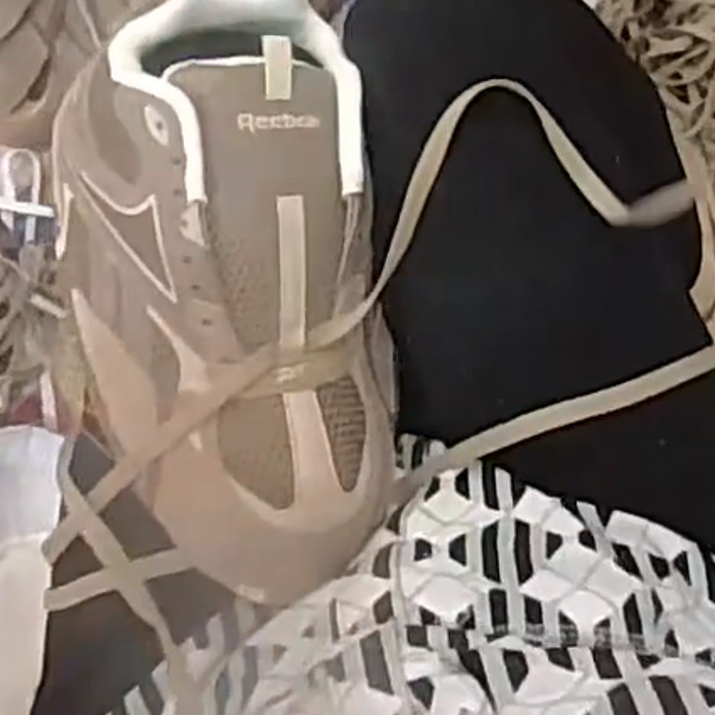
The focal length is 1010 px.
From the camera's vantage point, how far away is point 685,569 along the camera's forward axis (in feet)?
1.24

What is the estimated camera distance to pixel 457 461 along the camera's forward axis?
1.402 ft

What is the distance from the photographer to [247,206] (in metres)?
0.39

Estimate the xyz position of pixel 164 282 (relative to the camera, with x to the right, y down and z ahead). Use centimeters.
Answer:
(-7.1, -3.0, 39.1)

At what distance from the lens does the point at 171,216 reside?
38.1cm

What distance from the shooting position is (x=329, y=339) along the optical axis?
40.7 cm

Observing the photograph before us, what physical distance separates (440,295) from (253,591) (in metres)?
0.14

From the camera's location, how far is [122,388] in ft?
1.36

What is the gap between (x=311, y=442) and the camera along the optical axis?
15.72 inches

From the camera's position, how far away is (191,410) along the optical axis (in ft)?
1.31

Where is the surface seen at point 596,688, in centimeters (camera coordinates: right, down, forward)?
(6.9, 9.4, 30.1)

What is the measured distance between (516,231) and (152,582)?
0.658 feet

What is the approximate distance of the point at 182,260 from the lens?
0.39 metres

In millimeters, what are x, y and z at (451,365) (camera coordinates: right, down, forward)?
(41, 2, 442)
